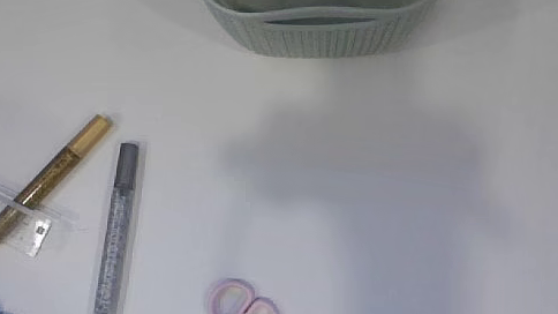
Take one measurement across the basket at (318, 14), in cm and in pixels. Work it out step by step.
True size ≈ 12.3 cm
Edge pixels: (217, 21), (422, 21)
Size in pixels = 422 - 217 = 205 px
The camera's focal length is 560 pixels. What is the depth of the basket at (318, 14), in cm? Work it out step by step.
Distance = focal length · true size / size in pixels = 560 · 12.3 / 205 = 33.6 cm
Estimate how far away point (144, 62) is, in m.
0.418
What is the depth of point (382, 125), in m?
0.392
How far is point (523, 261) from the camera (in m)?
0.373
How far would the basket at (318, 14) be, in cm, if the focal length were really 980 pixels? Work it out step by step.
Distance = focal length · true size / size in pixels = 980 · 12.3 / 205 = 58.8 cm
